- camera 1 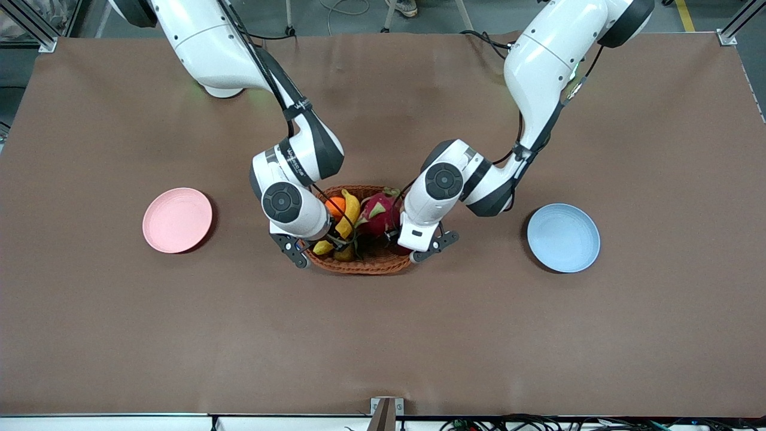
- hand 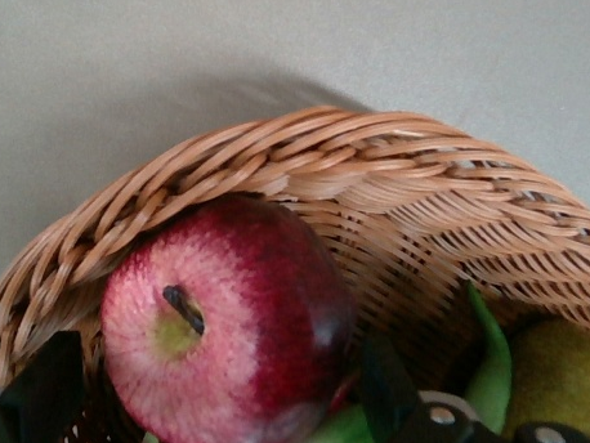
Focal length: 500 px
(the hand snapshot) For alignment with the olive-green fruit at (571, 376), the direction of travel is right.
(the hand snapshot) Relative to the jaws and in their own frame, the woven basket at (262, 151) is 1 centimeter right, 7 centimeters up and 2 centimeters back.
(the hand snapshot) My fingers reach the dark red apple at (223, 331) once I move 0 centimeters right, 3 centimeters up and 4 centimeters back.
